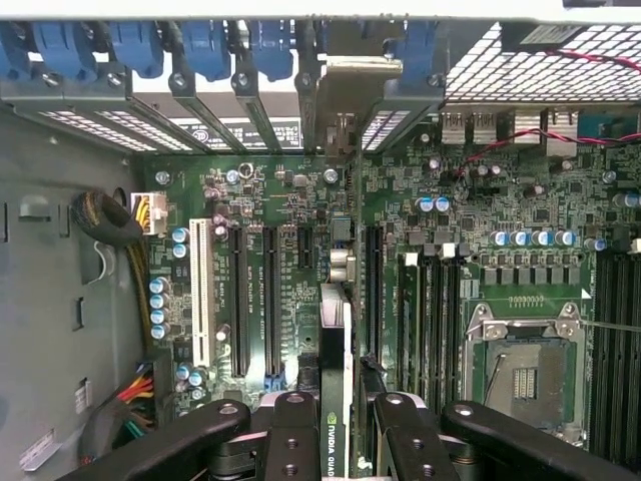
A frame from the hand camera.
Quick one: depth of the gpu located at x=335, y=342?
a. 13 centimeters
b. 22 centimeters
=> a
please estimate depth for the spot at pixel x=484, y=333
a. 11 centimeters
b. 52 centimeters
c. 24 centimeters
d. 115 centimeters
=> c
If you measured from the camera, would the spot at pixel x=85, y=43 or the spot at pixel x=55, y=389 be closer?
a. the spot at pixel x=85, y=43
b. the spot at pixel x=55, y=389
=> a
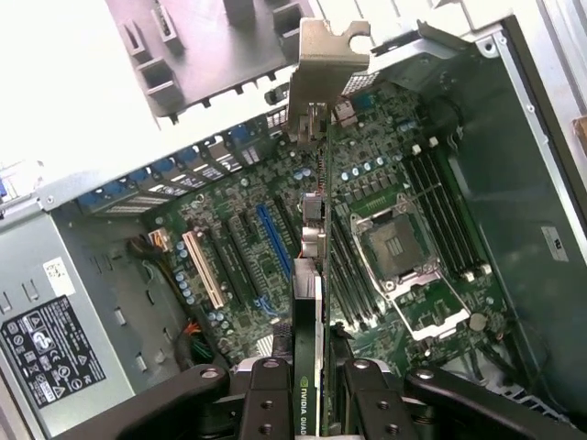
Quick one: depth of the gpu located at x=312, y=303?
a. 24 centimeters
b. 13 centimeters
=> b
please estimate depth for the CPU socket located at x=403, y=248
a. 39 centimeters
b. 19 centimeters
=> a
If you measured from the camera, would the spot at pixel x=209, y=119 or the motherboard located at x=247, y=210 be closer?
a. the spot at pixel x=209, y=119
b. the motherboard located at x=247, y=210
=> a
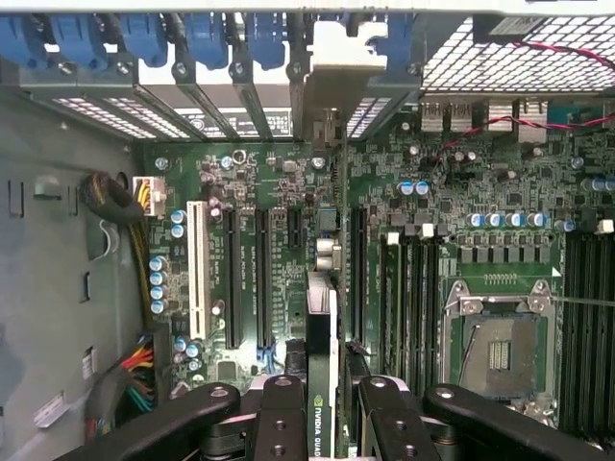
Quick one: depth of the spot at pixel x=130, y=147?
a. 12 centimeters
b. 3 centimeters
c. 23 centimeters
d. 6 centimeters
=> c
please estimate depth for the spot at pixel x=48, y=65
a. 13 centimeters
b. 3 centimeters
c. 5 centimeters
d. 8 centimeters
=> a
